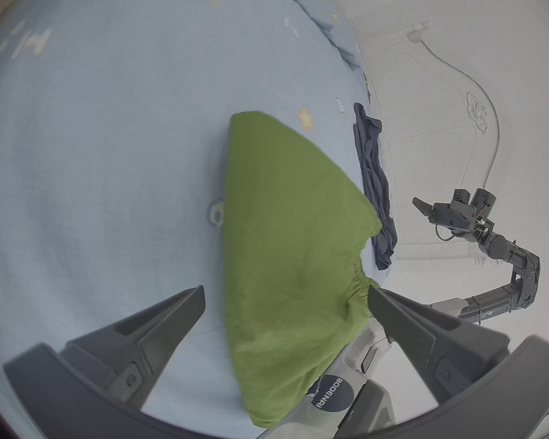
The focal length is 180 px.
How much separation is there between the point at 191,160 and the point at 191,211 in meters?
0.04

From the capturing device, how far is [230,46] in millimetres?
146

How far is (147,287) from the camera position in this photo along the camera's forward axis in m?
0.10

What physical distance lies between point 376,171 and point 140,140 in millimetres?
666

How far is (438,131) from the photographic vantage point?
1.892 feet

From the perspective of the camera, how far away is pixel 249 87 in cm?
16.8

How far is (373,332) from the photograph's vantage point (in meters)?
0.40

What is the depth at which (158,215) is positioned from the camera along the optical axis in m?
0.11

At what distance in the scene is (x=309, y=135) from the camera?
253mm

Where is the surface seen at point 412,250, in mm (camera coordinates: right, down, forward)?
(655, 162, 704)

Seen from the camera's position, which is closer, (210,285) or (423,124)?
(210,285)

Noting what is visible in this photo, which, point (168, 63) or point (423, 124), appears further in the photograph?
point (423, 124)

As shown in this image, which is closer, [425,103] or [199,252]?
[199,252]

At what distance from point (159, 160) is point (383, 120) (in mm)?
1064

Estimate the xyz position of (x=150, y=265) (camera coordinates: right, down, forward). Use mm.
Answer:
(-80, 31, 101)

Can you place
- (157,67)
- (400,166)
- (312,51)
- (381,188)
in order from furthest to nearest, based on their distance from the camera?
(400,166), (381,188), (312,51), (157,67)

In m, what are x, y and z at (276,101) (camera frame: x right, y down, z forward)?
(0.001, -0.153, 0.201)

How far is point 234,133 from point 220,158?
0.087ft

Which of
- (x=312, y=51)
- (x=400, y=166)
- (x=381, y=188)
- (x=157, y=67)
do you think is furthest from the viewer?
(x=400, y=166)

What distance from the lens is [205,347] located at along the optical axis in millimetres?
121

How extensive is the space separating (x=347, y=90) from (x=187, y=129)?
58.4 cm

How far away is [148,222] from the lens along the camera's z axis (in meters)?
0.10

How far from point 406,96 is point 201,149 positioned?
1.10m
